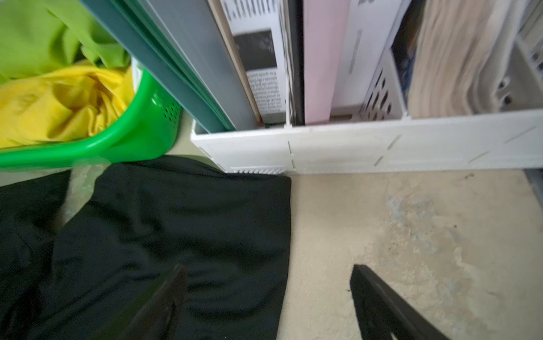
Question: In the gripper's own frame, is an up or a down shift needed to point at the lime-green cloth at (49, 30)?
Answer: up

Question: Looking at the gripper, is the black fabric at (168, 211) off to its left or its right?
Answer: left

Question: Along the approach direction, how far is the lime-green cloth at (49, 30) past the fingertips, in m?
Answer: 0.164 m

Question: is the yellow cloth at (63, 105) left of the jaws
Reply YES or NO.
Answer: YES

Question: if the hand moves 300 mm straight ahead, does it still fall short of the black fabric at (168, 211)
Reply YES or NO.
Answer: NO

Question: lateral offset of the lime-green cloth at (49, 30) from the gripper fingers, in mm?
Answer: left by 222 mm

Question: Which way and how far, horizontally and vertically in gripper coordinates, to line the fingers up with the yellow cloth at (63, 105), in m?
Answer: left by 0.191 m / up by 0.058 m

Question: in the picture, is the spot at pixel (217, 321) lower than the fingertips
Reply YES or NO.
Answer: YES

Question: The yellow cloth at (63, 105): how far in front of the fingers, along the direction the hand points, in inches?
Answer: 4.6 in

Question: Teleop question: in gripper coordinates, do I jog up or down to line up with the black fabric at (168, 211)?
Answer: down

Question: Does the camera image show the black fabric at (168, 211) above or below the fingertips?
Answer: above

